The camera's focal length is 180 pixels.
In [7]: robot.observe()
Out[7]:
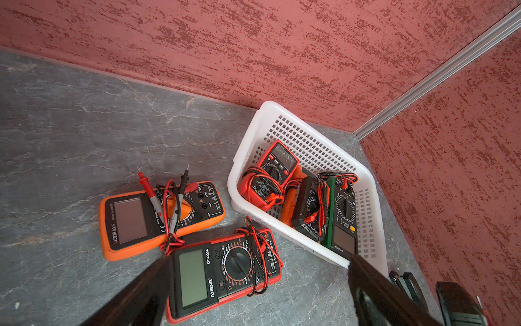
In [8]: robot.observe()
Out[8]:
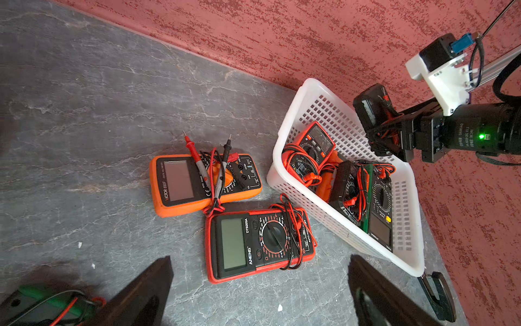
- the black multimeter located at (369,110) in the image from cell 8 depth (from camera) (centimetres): 31.7
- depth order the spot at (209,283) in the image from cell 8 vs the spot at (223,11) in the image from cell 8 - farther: spot at (223,11) in the image from cell 8
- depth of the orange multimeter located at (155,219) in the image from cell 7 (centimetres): 26.4
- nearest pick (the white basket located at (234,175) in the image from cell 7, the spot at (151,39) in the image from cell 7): white basket located at (234,175) in the image from cell 7
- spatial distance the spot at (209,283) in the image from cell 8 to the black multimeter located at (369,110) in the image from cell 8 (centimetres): 36.5
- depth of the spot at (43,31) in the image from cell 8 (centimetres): 28.9
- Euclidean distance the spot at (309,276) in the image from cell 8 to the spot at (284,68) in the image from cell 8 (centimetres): 47.2
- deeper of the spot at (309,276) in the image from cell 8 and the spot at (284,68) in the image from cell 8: spot at (284,68) in the image from cell 8
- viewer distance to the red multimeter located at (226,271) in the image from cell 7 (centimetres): 28.6
